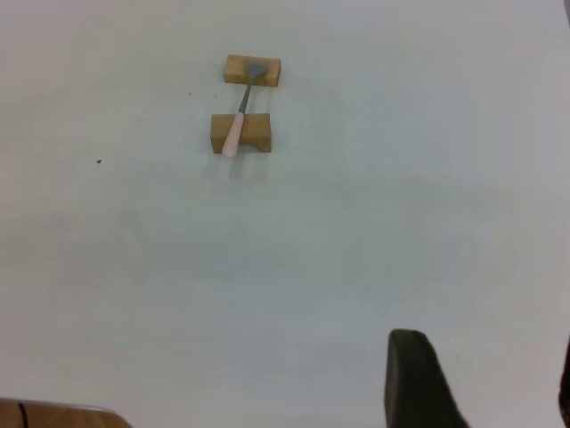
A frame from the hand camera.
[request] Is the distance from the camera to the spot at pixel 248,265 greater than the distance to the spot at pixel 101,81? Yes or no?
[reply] No
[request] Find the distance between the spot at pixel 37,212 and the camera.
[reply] About 54.8cm
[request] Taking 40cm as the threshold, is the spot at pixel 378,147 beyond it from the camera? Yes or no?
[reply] Yes
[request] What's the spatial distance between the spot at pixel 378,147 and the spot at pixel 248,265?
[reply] About 19.3cm
